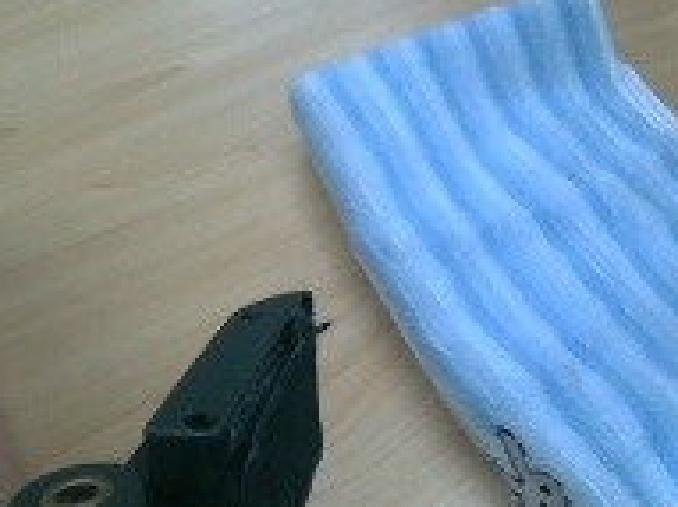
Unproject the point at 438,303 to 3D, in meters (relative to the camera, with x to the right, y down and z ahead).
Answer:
(0.029, 0.014, 0.220)

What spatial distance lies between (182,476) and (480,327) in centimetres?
15.2

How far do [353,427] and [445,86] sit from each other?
5.09 inches

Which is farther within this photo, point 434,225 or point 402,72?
point 402,72

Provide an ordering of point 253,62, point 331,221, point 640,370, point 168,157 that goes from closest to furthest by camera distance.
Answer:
point 640,370
point 331,221
point 168,157
point 253,62

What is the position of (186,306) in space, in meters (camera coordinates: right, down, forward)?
(-0.048, 0.018, 0.256)

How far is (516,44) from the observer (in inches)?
11.22

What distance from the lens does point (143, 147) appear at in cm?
31.0

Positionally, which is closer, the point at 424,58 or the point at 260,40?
the point at 424,58

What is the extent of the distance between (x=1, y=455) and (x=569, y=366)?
14.6 cm

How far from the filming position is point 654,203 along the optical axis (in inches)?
9.61

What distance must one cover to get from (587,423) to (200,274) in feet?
0.449

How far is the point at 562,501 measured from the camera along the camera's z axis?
0.180 m

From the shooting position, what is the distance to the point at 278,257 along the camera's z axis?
26.7cm

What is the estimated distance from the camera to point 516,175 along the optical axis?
0.257 metres

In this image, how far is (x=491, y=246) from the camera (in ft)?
0.774

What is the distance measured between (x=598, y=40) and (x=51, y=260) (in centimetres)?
21.2

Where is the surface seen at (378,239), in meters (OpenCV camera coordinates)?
(0.013, -0.004, 0.238)

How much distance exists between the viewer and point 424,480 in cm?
20.8

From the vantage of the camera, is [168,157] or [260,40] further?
[260,40]

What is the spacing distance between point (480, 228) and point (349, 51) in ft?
0.443

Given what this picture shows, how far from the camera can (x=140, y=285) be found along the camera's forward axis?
26.4cm

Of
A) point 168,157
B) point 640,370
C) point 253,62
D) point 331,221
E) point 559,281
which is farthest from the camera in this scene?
point 253,62
